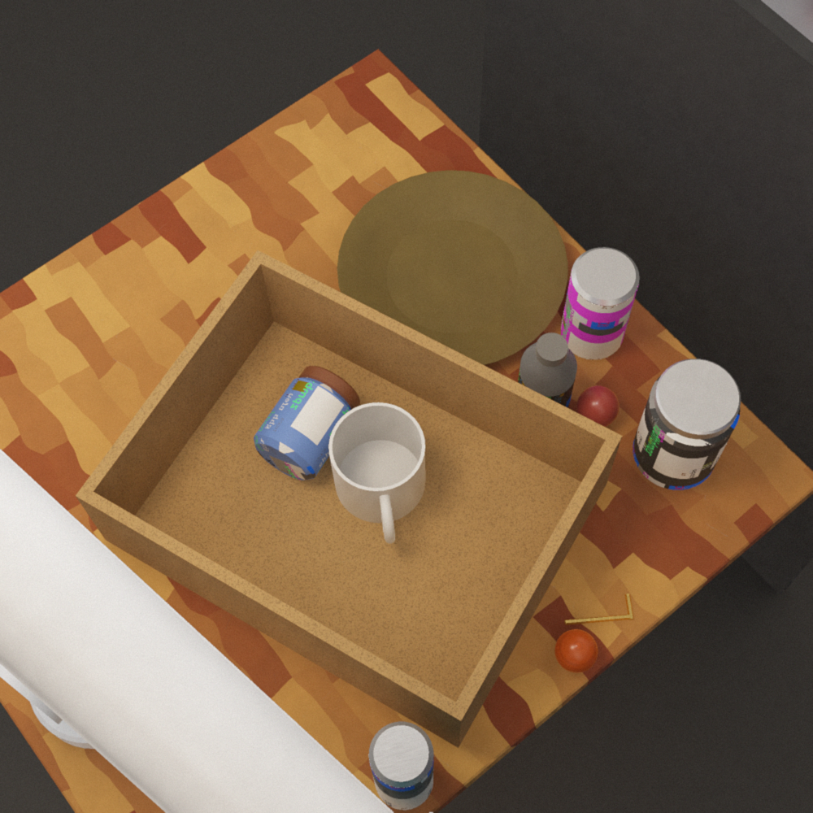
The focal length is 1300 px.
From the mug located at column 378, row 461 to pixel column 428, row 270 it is 0.8ft.
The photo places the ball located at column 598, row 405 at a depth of 4.2ft.
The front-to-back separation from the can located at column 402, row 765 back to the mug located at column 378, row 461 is 0.8ft.
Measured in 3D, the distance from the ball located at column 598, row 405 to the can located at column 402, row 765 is 1.4ft.
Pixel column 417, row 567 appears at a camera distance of 4.1ft.
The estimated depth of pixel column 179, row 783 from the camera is 1.9ft.
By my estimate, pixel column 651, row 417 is 4.0ft from the camera.
